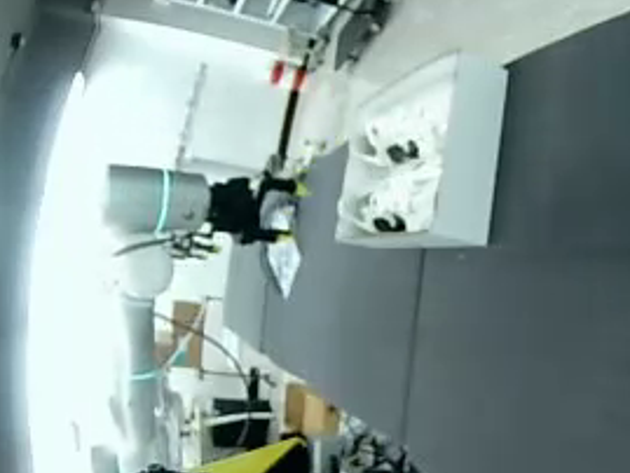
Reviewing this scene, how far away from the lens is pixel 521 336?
1.958 feet

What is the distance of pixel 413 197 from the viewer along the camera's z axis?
814 millimetres

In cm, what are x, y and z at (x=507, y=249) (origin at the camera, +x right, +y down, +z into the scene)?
(26.6, 1.7, 65.4)

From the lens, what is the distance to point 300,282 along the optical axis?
1.57 metres

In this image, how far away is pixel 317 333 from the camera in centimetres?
136.7

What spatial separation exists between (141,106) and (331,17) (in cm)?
221.4

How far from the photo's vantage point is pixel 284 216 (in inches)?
68.59

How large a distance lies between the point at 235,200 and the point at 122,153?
4530 millimetres

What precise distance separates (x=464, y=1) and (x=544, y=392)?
100.71 inches

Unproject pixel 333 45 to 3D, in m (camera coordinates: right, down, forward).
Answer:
(0.086, -1.899, 4.763)

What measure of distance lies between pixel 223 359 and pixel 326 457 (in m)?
2.59

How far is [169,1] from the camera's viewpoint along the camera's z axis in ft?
16.32

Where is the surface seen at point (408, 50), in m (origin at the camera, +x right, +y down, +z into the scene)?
(0.550, -1.233, 3.091)

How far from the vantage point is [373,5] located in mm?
3691

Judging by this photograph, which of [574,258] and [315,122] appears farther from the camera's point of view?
[315,122]

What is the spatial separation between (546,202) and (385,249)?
0.46 m

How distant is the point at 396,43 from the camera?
3.29m

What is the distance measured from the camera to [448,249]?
31.47 inches

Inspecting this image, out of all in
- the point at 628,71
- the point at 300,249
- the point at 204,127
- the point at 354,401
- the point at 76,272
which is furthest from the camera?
the point at 204,127

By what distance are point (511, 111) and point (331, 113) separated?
3.79 meters

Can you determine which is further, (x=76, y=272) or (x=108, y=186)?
(x=76, y=272)

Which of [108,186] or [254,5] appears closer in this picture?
[108,186]

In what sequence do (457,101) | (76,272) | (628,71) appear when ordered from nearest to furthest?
1. (628,71)
2. (457,101)
3. (76,272)
